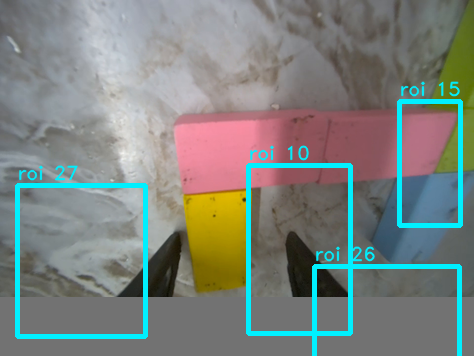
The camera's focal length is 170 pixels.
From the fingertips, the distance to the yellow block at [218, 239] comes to 2.0 centimeters.
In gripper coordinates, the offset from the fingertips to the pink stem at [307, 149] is 3.0 centimeters to the right, 5.6 centimeters up and 0.1 centimeters back.
